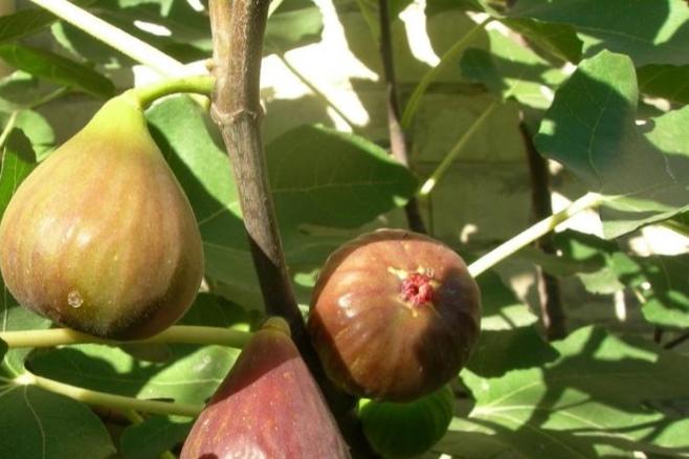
Behind the short green stem @ (162, 337), at a greater camera distance, sits the fig tree branch @ (545, 243), by 282 mm.
Between the short green stem @ (162, 337) and the large green leaf @ (297, 184), the distance is 126 mm.
The large green leaf @ (297, 184) lies at roughly 523 mm from the camera.
A string stretched from the spot at pixel (427, 408) to the fig tree branch @ (545, 243) would measure 238 mm.
The photo places the spot at pixel (427, 408) at a depth of 481 mm.
The spot at pixel (660, 190) and the spot at pixel (627, 21) sit about 115 mm from each other.
